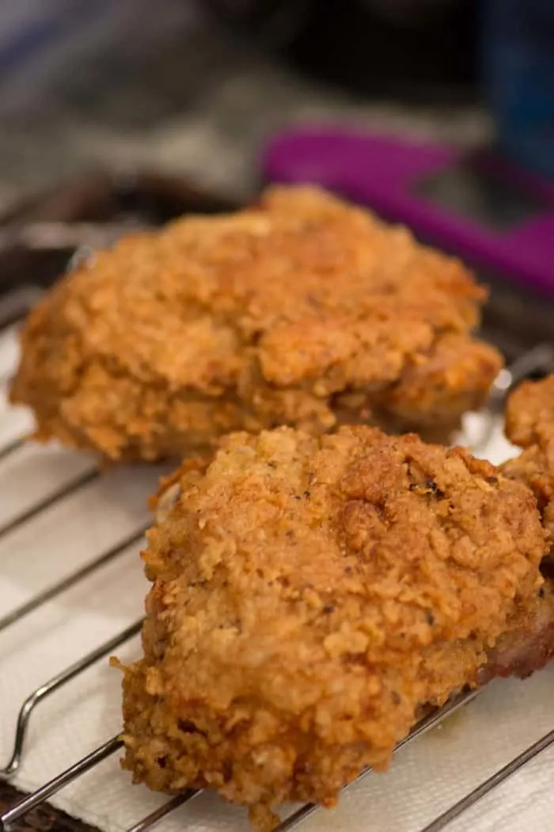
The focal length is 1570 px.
[request] Along the viewing direction, how far away is the fried chicken piece located at 253,330? (in millimeters) Number only.
[reply] 399
[request] Estimate the actual length of the fried chicken piece located at 253,330. (in millimeters) Number only.
[reply] 120
